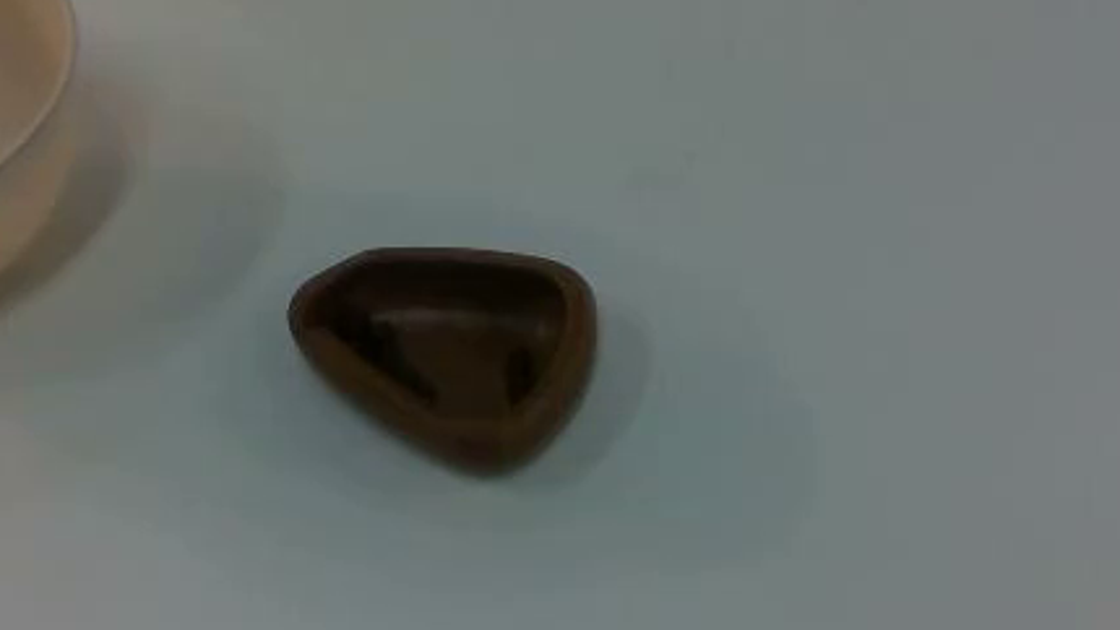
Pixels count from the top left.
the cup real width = 8.7 cm
